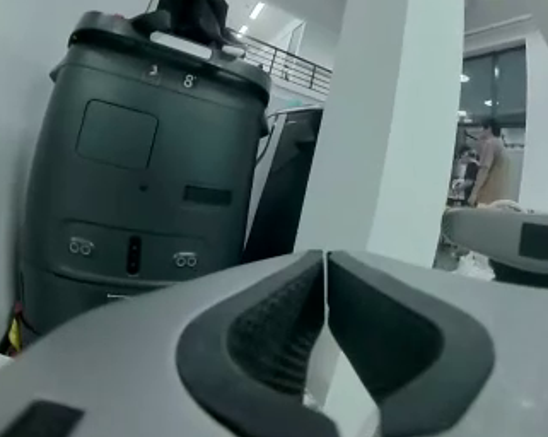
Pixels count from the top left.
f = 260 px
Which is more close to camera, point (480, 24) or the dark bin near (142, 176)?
the dark bin near (142, 176)

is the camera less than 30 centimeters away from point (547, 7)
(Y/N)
N

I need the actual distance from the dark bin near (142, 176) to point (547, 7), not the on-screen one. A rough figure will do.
264 centimeters

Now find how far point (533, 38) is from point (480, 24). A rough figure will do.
128 centimeters

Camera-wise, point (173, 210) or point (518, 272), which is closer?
point (518, 272)

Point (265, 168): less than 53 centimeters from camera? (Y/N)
N

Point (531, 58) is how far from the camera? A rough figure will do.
288 centimeters

